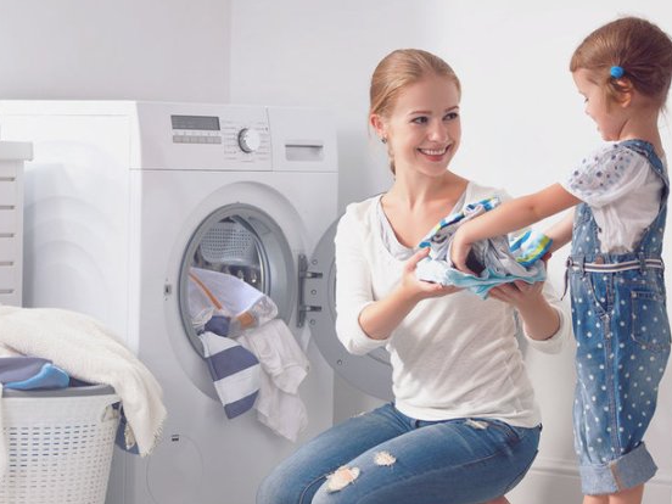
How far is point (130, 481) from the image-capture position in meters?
3.47

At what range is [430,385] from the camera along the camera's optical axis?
318cm

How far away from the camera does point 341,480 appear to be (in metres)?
3.07

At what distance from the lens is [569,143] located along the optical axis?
362 cm

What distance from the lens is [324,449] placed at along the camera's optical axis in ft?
10.6

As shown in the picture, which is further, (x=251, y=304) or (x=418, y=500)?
(x=251, y=304)

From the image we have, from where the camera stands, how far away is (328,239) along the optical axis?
3.72 m

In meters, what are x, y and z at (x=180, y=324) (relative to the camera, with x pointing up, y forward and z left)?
(-0.16, 3.52, 0.35)

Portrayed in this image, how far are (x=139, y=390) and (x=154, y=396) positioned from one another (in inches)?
2.0

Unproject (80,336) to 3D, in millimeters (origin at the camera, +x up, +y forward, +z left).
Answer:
(-179, 3282, 541)

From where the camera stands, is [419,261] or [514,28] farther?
[514,28]

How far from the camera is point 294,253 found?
12.3ft

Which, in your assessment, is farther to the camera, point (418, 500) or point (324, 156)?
point (324, 156)

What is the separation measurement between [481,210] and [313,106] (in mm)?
1408

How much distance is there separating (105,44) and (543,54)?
123 cm

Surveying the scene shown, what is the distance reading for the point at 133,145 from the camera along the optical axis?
3.45 metres

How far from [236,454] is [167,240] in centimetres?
55

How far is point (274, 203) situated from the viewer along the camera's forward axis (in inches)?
146

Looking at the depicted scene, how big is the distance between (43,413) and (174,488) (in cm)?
50

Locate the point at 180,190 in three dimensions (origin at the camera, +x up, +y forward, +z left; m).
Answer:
(0.14, 3.51, 0.35)

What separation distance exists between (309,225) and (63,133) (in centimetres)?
63
